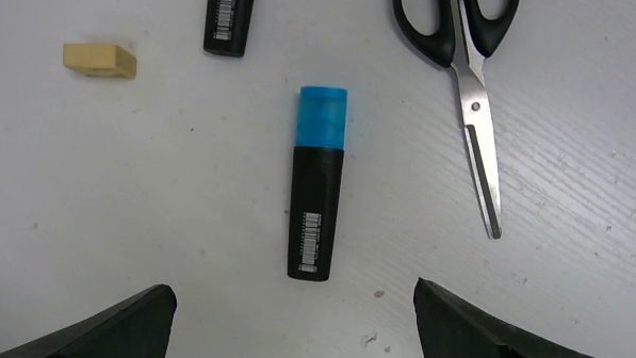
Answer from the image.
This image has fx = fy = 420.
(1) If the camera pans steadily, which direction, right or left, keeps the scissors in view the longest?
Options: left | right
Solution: right
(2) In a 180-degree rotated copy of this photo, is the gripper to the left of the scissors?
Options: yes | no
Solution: no
